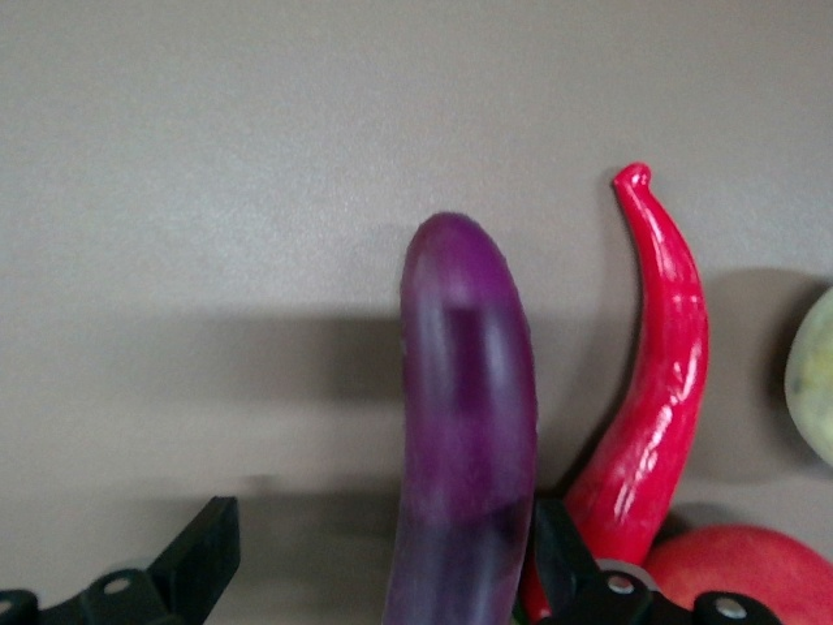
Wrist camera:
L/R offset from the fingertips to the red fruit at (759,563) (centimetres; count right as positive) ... +11
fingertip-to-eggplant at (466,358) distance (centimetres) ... 6
